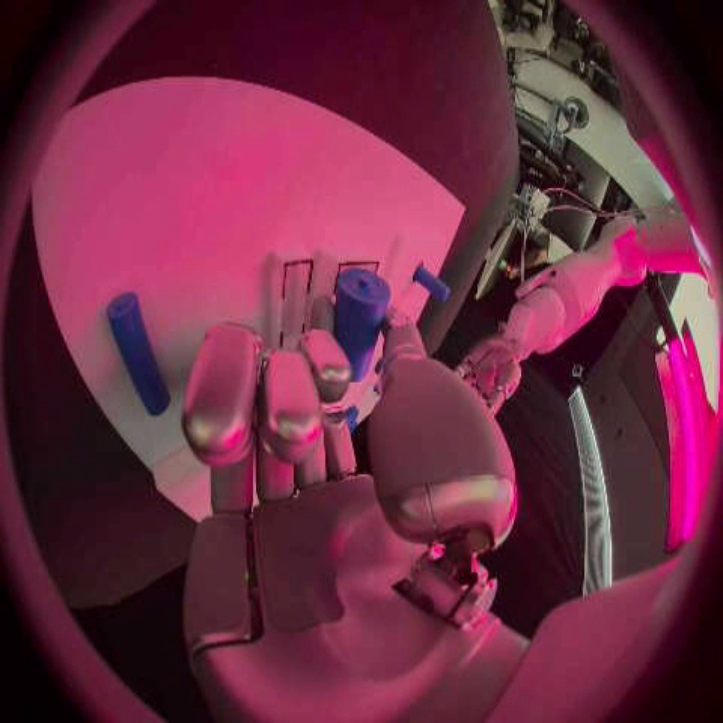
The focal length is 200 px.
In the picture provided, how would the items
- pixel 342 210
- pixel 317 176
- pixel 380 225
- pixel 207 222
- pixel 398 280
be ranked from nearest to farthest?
1. pixel 207 222
2. pixel 317 176
3. pixel 342 210
4. pixel 380 225
5. pixel 398 280

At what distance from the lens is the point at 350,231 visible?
134 mm

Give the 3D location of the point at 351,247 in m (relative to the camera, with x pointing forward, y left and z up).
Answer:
(0.144, 0.004, 0.068)

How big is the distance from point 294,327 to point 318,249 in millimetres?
44

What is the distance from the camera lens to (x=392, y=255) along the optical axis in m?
0.185

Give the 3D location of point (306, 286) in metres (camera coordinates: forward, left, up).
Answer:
(0.119, 0.031, 0.036)

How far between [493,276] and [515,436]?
40.08 inches

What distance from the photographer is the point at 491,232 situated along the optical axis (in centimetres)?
45.8

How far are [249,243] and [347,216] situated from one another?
67 millimetres

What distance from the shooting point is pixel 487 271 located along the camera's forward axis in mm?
1312

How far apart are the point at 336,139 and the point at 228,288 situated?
89 millimetres

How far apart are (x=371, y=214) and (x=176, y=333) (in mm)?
143

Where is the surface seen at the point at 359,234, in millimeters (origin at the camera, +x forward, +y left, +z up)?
(142, -1, 76)

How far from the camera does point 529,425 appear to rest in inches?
47.53

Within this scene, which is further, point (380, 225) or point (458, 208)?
point (458, 208)

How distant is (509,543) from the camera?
68.9 cm

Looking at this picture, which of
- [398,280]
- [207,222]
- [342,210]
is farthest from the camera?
[398,280]

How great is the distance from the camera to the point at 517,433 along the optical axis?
1.120 metres

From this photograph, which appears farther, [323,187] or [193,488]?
[193,488]

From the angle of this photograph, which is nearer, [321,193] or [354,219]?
[321,193]

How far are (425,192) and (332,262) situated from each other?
130mm

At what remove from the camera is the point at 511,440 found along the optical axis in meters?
1.065

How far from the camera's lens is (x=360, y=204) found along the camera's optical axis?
127 millimetres
